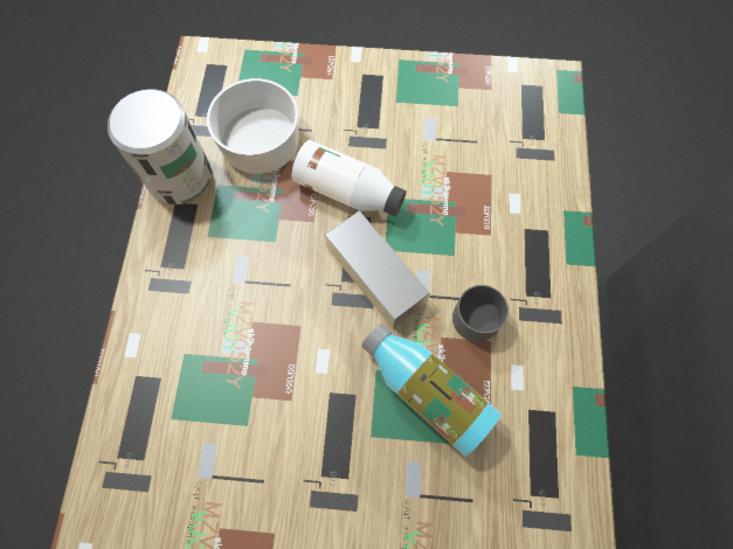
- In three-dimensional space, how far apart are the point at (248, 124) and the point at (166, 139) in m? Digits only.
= 0.149
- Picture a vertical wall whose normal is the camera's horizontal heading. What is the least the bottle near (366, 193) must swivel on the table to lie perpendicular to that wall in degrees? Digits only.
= 65
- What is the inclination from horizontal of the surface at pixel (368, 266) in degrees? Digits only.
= 0
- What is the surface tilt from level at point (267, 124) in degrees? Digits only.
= 0
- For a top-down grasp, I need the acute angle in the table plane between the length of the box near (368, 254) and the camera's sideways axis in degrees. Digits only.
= 52
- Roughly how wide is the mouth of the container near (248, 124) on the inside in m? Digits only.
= 0.093
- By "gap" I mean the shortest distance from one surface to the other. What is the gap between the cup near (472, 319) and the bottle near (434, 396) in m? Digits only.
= 0.040
